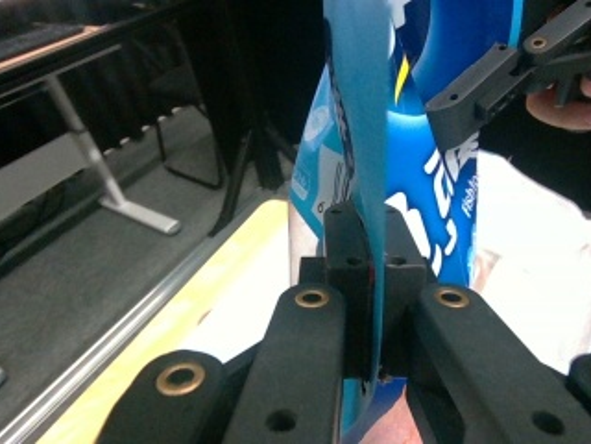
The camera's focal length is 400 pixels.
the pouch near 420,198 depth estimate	12 cm
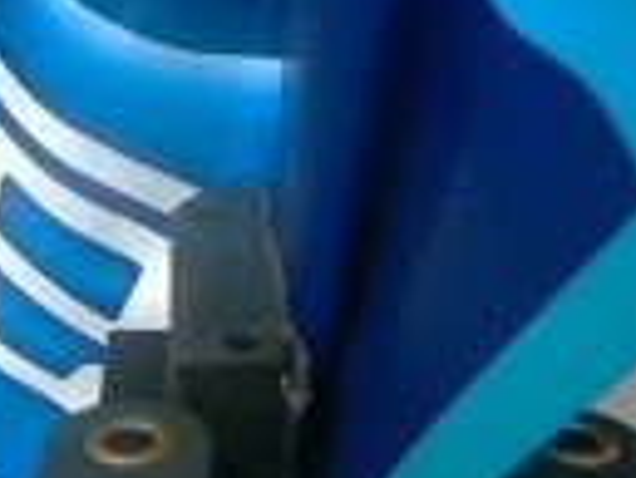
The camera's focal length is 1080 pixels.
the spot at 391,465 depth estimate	7 cm
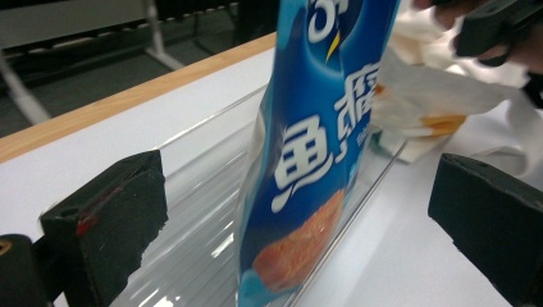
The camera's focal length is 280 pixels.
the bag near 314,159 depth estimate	14 cm
